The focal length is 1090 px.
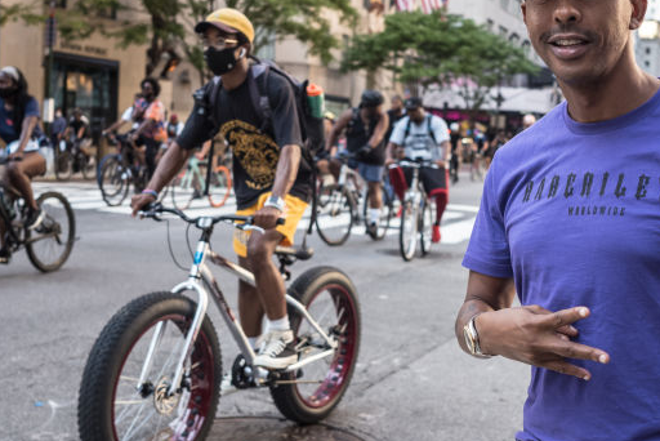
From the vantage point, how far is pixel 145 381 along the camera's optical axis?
4483 millimetres

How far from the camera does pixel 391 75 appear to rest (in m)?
64.8

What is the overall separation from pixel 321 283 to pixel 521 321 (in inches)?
152

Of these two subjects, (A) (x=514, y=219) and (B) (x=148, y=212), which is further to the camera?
(B) (x=148, y=212)

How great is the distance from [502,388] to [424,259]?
6.66 m

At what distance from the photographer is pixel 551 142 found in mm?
2057

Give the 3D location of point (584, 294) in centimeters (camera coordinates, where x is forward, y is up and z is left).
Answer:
(188, -13, -45)

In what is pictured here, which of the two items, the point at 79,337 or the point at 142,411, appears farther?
the point at 79,337

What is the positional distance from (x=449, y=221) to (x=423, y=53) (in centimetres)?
3881

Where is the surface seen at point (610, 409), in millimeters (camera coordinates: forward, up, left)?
(1863, -329, -488)

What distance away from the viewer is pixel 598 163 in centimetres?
192

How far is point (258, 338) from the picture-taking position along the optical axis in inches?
224

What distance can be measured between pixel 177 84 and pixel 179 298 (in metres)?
45.2

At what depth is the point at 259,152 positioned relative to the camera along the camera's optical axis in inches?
228

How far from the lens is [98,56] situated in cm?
4160

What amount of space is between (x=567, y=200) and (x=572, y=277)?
14cm

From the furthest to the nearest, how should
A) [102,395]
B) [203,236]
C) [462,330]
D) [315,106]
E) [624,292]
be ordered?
[315,106] > [203,236] > [102,395] > [462,330] > [624,292]

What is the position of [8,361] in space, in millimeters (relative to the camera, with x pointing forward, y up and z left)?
(6830, -868, 1966)

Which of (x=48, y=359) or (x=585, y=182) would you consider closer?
(x=585, y=182)

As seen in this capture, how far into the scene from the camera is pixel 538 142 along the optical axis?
6.88 ft

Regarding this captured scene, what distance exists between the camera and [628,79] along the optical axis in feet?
6.38

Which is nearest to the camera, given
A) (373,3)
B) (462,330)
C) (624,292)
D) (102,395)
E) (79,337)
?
(624,292)

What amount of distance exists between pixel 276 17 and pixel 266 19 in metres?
0.49
